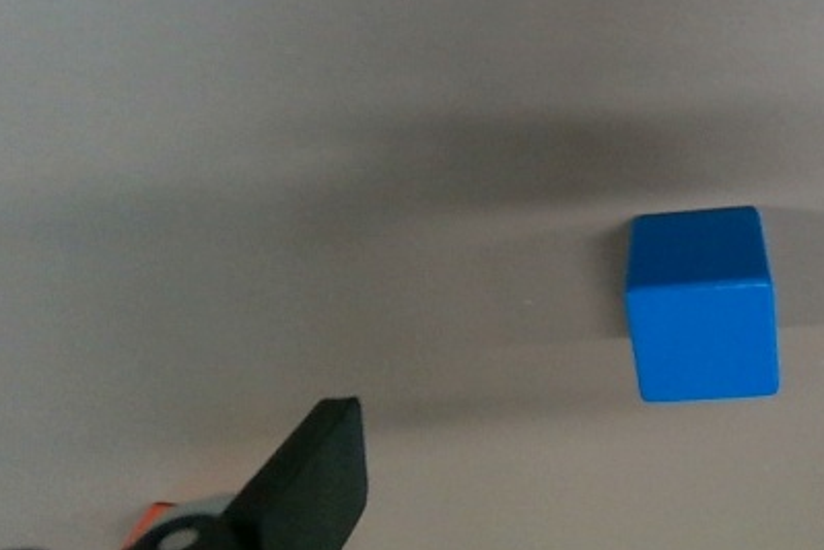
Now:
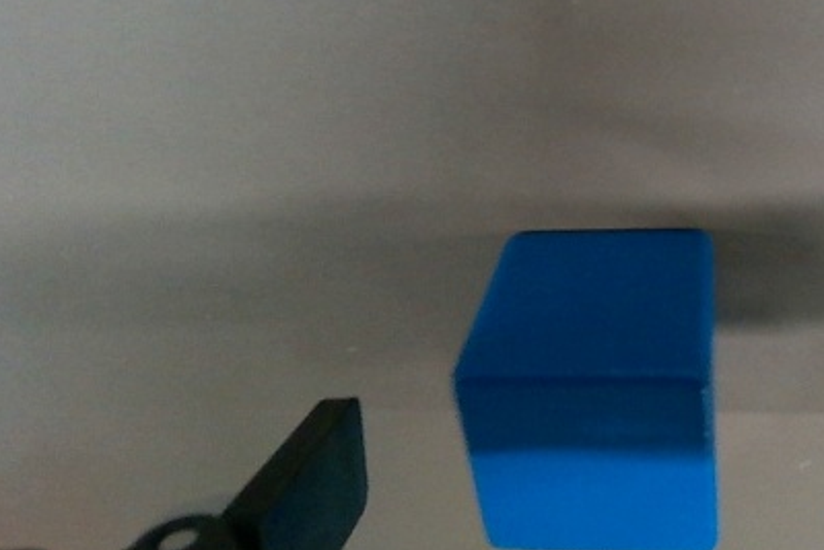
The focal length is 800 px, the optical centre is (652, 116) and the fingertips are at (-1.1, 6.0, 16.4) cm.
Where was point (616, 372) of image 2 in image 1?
[715, 281]
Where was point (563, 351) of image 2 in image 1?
[682, 273]
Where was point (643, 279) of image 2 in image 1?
[723, 234]
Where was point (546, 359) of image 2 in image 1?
[673, 277]
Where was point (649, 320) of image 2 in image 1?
[730, 255]
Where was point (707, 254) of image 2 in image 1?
[760, 219]
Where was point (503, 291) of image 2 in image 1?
[637, 247]
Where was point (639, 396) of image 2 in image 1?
[729, 293]
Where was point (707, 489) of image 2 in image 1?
[771, 351]
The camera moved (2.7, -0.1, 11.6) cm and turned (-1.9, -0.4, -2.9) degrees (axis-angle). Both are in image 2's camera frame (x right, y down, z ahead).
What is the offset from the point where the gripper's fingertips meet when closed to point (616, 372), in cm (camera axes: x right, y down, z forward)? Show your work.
In image 1: (715, 281)
Lens distortion: small
With the camera's turn undone = (715, 281) rotated by (1.9, 0.4, 2.9) degrees = (712, 257)
Parallax in y = 257 - 372 = -115 px
Pixels from centre = 257 - 116 = 141 px
Depth = (focal length · move down - pixels from centre · move ahead) / parallax = (800 · (-0.1) - 141 · 11.6) / (-115) = (-80 - 1635.6) / (-115) = -1715.6 / (-115) = 14.9 cm
Right of the camera = (x - centre x) · depth / focal length = (616 - 652) · 14.9 / 800 = -0.7 cm
Down from the camera = (y - centre y) · depth / focal length = (372 - 116) · 14.9 / 800 = 4.8 cm
From the fingertips = (right, down, depth) - fingertips = (-0.7, 4.8, 14.9) - (-1.1, 6.0, 16.4) = (0.4, -1.2, -1.5) cm
Between the fingers? maybe
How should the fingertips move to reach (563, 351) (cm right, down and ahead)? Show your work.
In image 1: (682, 273)
Lens distortion: small
With the camera's turn undone = (682, 273) rotated by (1.9, 0.4, 2.9) degrees = (680, 247)
Parallax in x = 680 - 563 = 117 px
Pixels from centre = 680 - 652 = 28 px
Depth = (focal length · move right - pixels from centre · move ahead) / parallax = (800 · 2.7 - 28 · 11.6) / 117 = (2160 - 324.8) / 117 = 1835.2 / 117 = 15.7 cm
Right of the camera = (x - centre x) · depth / focal length = (563 - 652) · 15.7 / 800 = -1.7 cm
Down from the camera = (y - centre y) · depth / focal length = (351 - 116) · 15.7 / 800 = 4.6 cm
From the fingertips = (right, down, depth) - fingertips = (-1.7, 4.6, 15.7) - (-1.1, 6.0, 16.4) = (-0.6, -1.4, -0.7) cm
Between the fingers? maybe
